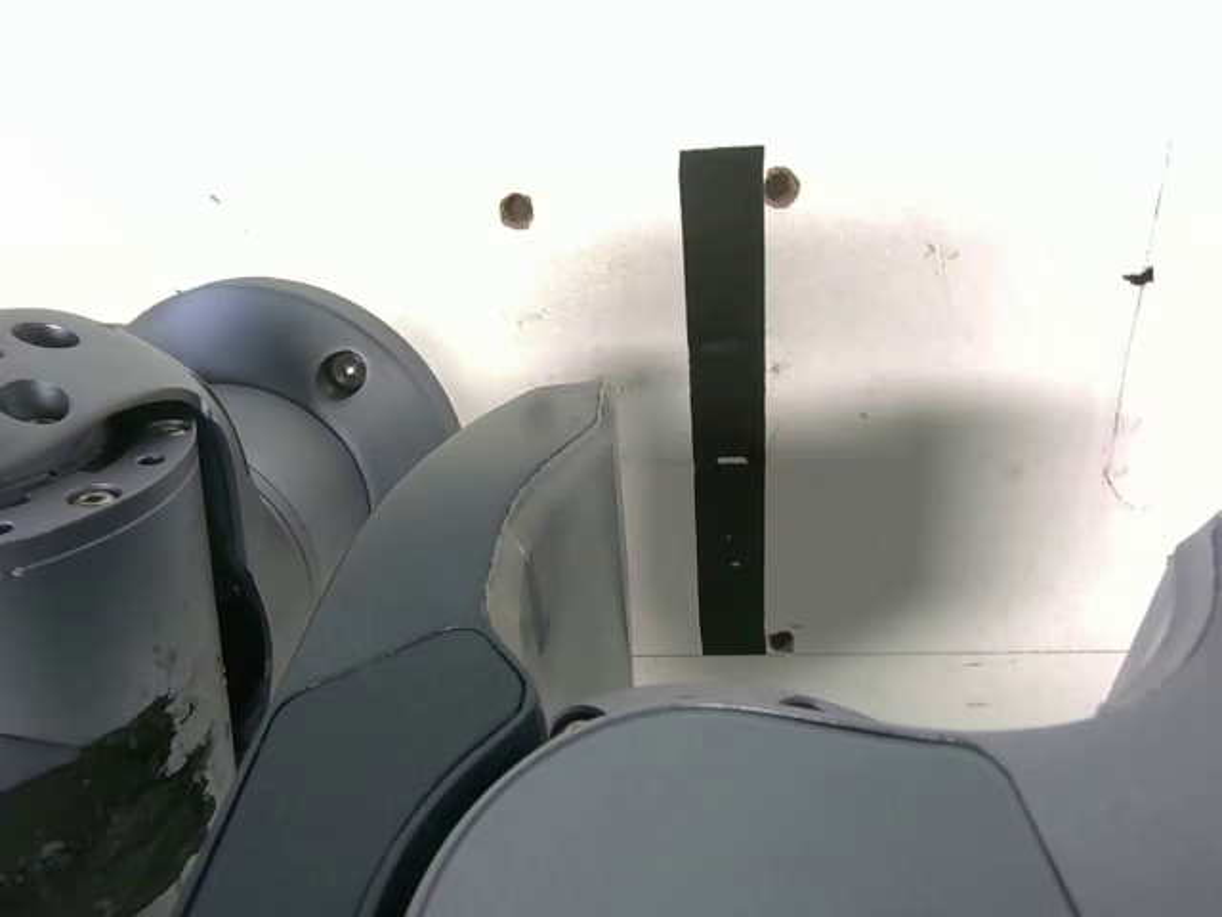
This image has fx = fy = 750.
the strip breadth - 20 millimeters
distance from camera to the strip - 200 millimeters
